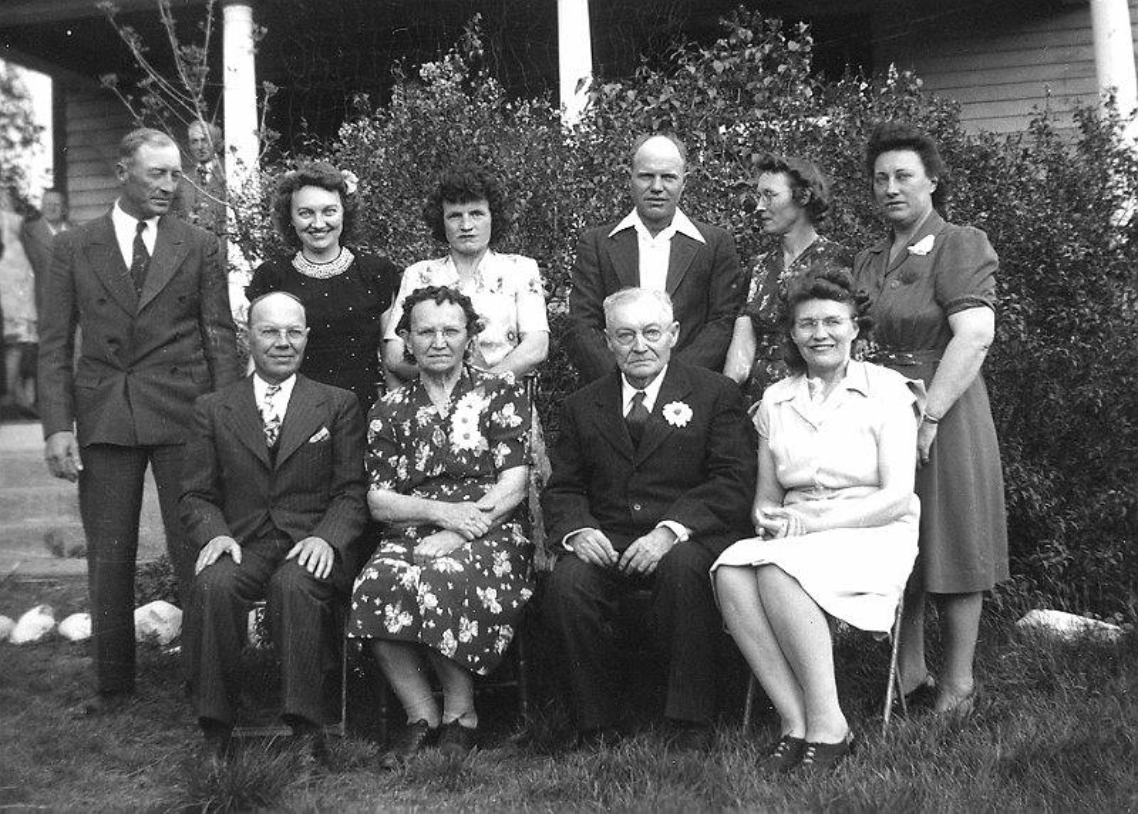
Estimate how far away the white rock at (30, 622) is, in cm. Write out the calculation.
Edge pixels: (9, 641), (53, 610)
Real size ≈ 21.4 cm
Size in the image = sqrt((53 - 9)^2 + (641 - 610)^2) = 54 px
Focal length ≈ 1220 px
Distance from the camera = focal length * real size / size in the image = 1220 * 21.4 / 54 = 483.5 cm
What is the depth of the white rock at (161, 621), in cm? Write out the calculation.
Edge pixels: (134, 623), (182, 623)
Real size ≈ 22.0 cm
Size in the image = 182 - 134 = 48 px
Distance from the camera = focal length * real size / size in the image = 1220 * 22.0 / 48 = 559.2 cm
